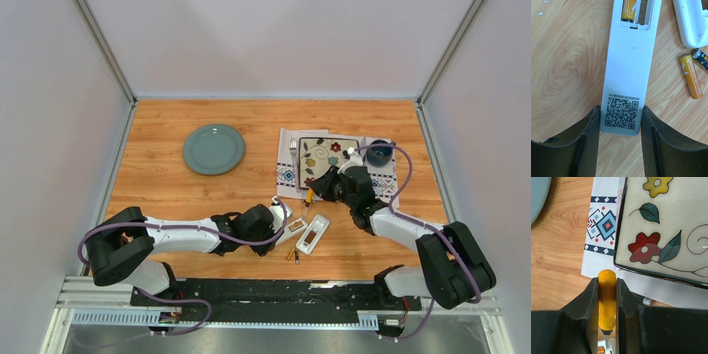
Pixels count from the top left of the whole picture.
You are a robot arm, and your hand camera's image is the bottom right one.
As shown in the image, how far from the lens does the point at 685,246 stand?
171mm

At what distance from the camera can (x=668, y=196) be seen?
0.19m

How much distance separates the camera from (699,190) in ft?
0.56

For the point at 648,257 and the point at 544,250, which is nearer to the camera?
the point at 648,257

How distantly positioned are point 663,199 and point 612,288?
126mm

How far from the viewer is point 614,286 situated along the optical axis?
13.2 centimetres

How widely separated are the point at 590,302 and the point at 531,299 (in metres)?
0.34

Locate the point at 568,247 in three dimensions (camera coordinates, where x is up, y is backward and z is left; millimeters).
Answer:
(34, -297, 99)

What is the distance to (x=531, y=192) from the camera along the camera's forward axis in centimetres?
37.6

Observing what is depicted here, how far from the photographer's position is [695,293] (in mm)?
172

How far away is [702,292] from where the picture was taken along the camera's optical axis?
16.9cm

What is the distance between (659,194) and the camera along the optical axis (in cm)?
19.1

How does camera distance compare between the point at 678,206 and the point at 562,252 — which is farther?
the point at 562,252

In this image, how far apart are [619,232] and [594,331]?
146mm

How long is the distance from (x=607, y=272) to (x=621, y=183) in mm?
154

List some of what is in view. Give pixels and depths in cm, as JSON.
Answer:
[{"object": "orange-handled screwdriver", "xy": [607, 298], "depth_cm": 13.5}]

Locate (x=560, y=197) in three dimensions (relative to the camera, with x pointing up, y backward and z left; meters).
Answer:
(0.143, -0.322, 0.125)

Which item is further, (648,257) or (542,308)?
(542,308)
